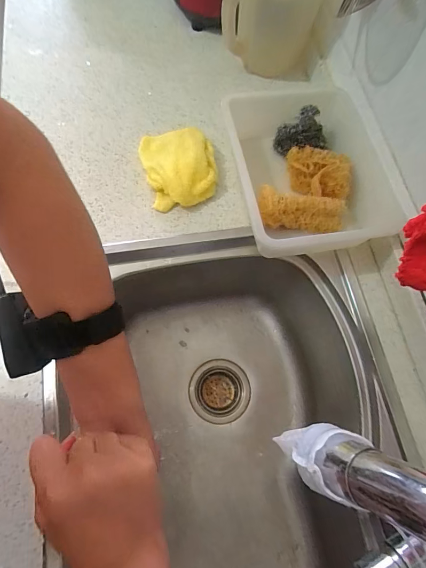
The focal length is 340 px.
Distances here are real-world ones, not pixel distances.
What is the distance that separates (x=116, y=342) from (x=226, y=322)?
1.258 feet

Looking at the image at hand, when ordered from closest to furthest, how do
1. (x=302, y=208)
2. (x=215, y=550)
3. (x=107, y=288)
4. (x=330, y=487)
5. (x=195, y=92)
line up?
(x=330, y=487), (x=107, y=288), (x=302, y=208), (x=215, y=550), (x=195, y=92)

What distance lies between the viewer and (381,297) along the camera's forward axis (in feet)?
1.550

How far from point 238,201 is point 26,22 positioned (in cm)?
53.7

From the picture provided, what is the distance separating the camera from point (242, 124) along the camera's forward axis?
0.529m

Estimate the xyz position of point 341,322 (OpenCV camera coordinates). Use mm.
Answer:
(180, 53, 476)

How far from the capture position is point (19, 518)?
0.361 meters

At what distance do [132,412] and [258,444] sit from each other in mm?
345

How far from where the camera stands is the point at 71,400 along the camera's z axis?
0.908ft

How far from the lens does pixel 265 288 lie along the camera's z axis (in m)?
0.631

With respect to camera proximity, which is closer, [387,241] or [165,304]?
[387,241]

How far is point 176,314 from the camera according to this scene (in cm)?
62.7

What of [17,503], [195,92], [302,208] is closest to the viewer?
[17,503]

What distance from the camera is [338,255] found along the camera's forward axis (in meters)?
0.498

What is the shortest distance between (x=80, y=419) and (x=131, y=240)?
0.263m

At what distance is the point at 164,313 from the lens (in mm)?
622

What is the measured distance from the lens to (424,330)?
1.404 feet

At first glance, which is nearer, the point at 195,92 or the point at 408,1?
the point at 408,1

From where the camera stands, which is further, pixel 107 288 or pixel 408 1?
pixel 408 1

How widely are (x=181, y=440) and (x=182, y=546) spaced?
14.6 cm

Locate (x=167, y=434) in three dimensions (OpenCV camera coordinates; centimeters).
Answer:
(-7.7, 25.5, 57.4)

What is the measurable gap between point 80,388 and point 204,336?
37.1 cm

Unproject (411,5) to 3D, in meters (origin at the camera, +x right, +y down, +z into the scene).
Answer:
(0.224, -0.315, 0.384)
